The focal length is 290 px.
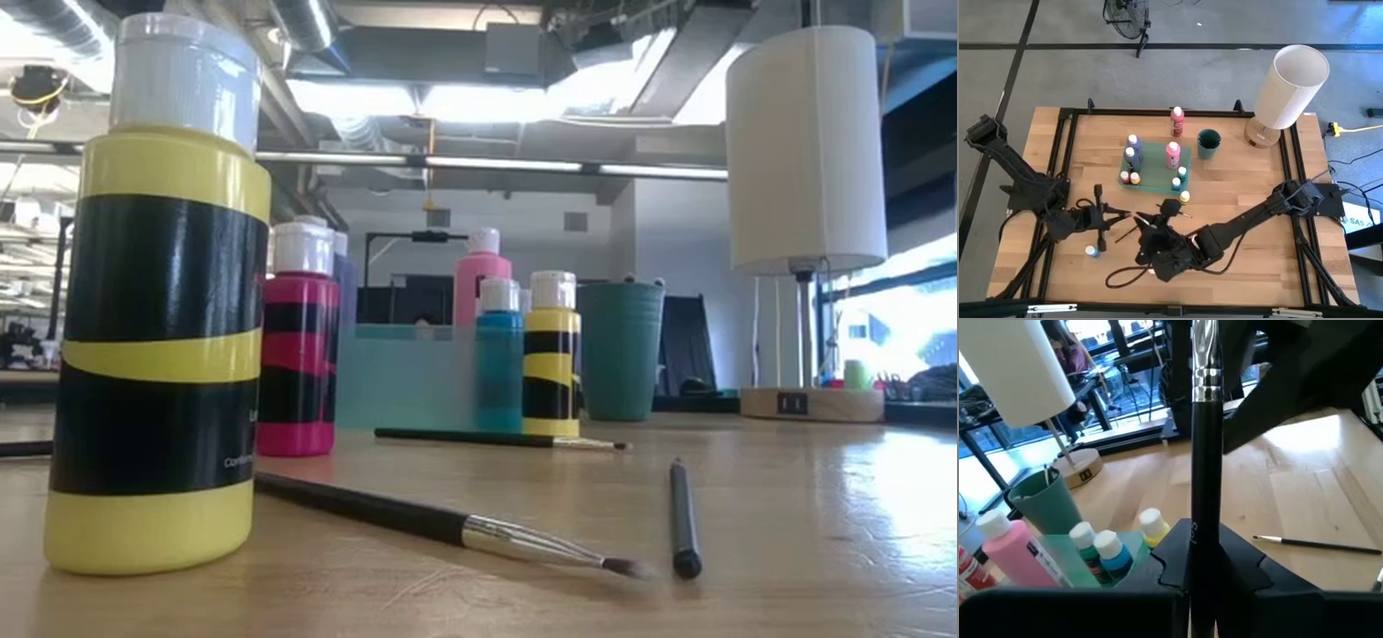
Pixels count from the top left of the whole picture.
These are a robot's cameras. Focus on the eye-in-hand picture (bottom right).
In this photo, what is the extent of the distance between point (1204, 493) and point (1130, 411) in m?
2.823

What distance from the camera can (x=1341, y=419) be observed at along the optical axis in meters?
0.569

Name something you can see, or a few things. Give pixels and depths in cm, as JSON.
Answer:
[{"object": "loose brush", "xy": [1318, 544], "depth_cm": 34.4}, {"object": "thin dark-handled brush", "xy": [1207, 452], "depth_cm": 7.5}]

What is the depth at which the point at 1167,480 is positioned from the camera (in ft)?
1.872

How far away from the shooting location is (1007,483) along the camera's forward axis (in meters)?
3.126

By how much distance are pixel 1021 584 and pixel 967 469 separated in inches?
168.76

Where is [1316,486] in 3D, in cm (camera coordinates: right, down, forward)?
(22.1, 1.1, 43.3)

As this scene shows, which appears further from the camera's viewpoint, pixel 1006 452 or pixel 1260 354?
pixel 1006 452

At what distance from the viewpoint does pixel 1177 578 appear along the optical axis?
62 mm

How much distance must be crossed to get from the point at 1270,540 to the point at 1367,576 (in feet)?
0.364

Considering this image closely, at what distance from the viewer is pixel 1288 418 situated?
12.1cm

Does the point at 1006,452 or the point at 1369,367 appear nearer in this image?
the point at 1369,367

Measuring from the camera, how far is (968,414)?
7.572ft

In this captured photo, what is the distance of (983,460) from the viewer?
9.199ft

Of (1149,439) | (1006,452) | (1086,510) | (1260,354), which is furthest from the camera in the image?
(1006,452)

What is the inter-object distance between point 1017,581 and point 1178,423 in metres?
0.482

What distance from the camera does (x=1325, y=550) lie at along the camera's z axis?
33.9cm

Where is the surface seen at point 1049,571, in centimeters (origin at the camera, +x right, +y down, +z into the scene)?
(-14.7, 11.2, 34.4)
